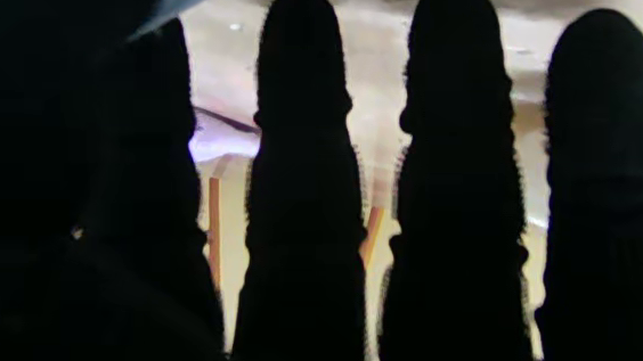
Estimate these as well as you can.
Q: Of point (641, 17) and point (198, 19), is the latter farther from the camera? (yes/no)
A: Yes.
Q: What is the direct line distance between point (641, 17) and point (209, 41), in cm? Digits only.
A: 11.3
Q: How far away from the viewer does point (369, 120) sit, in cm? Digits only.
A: 22.8
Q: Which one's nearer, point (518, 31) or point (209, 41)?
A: point (518, 31)
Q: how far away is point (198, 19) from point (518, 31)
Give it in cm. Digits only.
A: 8.2
